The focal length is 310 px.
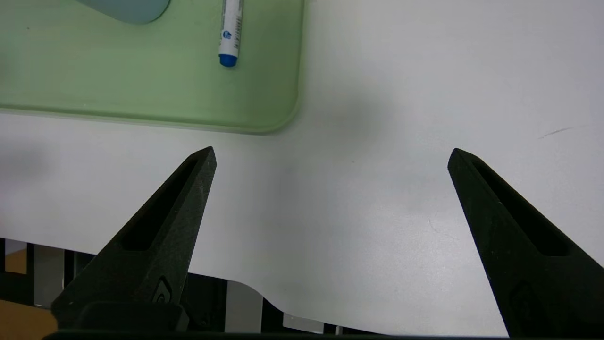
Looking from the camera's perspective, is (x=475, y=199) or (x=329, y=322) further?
(x=329, y=322)

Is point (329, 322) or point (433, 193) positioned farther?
point (329, 322)

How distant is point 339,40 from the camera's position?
9.94 inches

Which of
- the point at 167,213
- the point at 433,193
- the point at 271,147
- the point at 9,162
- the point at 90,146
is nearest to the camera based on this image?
the point at 167,213

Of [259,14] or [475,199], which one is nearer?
[475,199]

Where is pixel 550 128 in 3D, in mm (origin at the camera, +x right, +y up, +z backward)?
(187, 33, -230)

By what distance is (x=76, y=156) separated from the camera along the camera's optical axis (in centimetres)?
31.2

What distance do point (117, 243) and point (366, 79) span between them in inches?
8.76

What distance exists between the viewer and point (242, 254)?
28.9 cm

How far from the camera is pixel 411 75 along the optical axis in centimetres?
24.5

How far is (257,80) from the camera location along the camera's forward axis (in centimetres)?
26.7

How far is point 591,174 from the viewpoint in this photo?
227 mm

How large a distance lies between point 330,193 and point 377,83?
0.099 m

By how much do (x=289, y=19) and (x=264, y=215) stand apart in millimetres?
172

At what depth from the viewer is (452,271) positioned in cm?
25.4

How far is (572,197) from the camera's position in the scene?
0.759 feet

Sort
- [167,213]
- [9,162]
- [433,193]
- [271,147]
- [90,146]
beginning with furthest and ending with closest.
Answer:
[9,162], [90,146], [271,147], [433,193], [167,213]

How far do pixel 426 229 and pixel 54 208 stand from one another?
37.7 centimetres

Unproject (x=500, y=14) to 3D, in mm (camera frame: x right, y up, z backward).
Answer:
(148, 119, -229)

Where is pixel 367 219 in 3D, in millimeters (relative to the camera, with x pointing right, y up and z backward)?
(54, -41, -263)

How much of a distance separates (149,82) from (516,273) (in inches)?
12.17

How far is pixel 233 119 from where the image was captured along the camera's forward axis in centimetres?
27.5

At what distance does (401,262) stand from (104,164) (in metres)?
0.301
